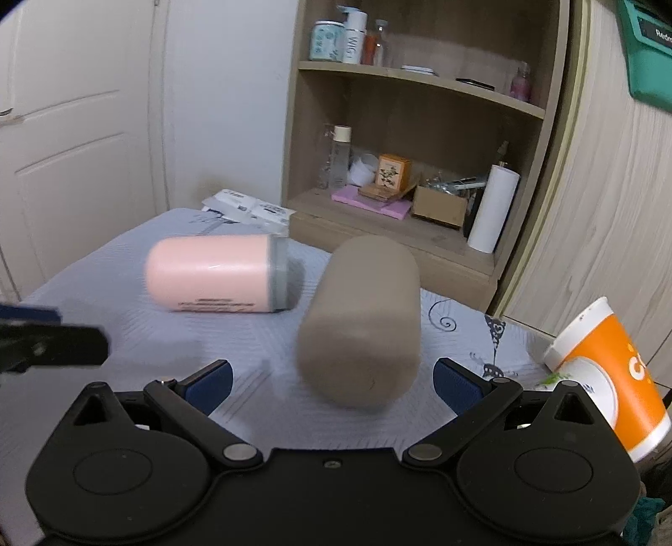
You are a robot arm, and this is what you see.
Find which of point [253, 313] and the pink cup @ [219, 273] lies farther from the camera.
Point [253, 313]

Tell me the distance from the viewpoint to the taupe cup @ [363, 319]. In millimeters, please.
About 159 mm

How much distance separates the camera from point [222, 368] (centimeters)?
About 12.1 cm

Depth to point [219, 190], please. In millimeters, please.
About 1167 mm

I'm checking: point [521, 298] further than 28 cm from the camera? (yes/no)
Yes

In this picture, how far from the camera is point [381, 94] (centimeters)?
About 67.2 cm

